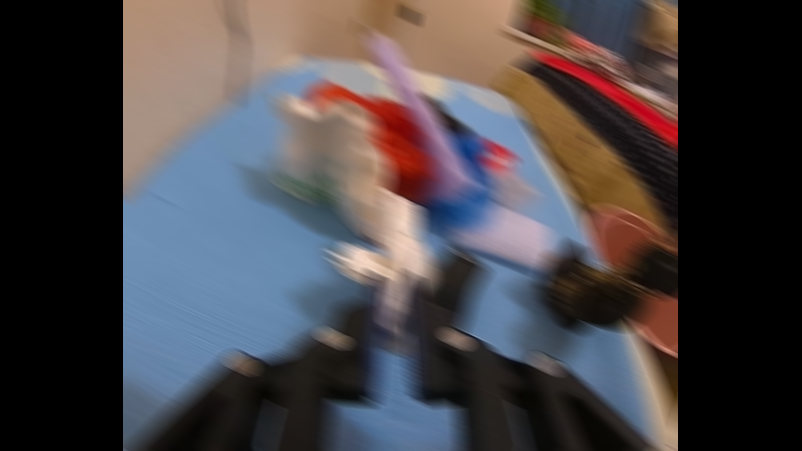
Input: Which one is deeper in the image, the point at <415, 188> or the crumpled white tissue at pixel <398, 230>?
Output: the point at <415, 188>
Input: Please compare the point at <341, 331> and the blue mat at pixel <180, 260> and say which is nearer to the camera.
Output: the point at <341, 331>
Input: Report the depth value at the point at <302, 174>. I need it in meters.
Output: 0.224 m
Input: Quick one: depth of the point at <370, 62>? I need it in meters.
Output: 1.435 m
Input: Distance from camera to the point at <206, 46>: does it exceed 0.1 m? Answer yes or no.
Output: yes
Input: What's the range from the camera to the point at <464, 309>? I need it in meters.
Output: 0.171 m
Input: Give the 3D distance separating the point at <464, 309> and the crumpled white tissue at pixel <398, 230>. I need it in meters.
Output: 0.065 m
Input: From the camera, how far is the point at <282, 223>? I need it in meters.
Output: 0.220 m
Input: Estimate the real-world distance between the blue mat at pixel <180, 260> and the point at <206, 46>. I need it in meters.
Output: 0.262 m
